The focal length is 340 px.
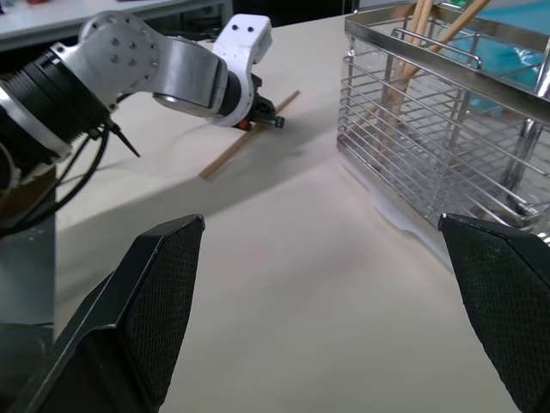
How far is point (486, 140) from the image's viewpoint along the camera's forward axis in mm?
207

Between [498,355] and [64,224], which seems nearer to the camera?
[498,355]

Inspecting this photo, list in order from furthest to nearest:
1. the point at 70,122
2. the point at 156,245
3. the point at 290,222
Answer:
the point at 290,222 > the point at 70,122 > the point at 156,245

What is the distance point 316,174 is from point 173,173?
0.16 meters

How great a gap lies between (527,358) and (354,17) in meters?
0.28

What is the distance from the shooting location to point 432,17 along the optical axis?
0.29 metres

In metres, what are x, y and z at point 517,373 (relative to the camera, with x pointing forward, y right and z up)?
(0.069, 0.051, -0.034)

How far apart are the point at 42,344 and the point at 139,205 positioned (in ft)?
0.70

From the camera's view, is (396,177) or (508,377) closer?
(508,377)

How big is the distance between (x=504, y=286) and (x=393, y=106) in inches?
9.09

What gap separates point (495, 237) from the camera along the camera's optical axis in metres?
0.08

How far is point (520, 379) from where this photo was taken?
68 millimetres

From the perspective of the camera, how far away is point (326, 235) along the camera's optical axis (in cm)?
29.3

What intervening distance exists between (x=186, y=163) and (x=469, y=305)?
0.34 metres

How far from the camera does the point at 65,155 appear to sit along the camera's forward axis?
0.25m

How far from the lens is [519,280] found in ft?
0.22

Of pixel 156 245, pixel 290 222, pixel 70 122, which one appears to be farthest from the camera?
pixel 290 222

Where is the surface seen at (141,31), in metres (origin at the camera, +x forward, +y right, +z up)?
(0.247, -0.096, 0.130)

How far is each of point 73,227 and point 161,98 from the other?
5.90 inches

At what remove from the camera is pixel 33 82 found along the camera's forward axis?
8.81 inches

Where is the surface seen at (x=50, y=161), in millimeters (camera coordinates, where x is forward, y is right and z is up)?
(246, -163, 34)

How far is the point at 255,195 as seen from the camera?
0.34 m

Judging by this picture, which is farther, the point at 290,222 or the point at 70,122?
the point at 290,222
